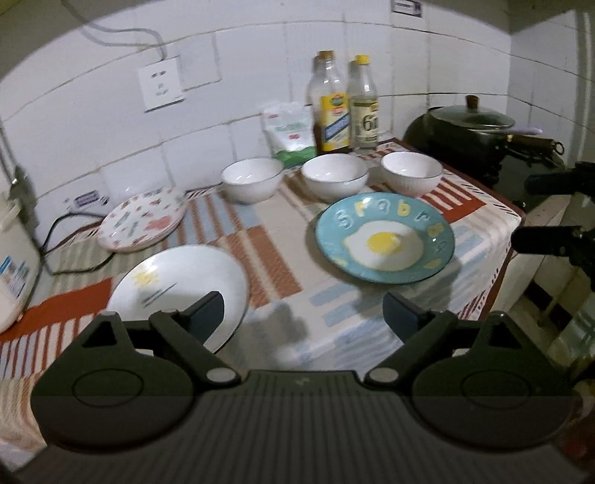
The lidded dark pot at [472, 130] sits 53.4 centimeters from the camera.
The point at [111, 187] sits 50.3 centimeters from the camera.
The point at [192, 27] sits 40.5 centimeters from the camera.
The point at [267, 413] sits 4.7 centimeters from the camera.
The point at [244, 33] sits 45.6 centimeters from the camera.
The point at [236, 308] sits 30.5 centimeters from the camera.
The camera depth at the point at [456, 305] is 42.9 centimeters.
As far as I can tell, the point at [311, 231] is 43.8 centimeters from the camera.
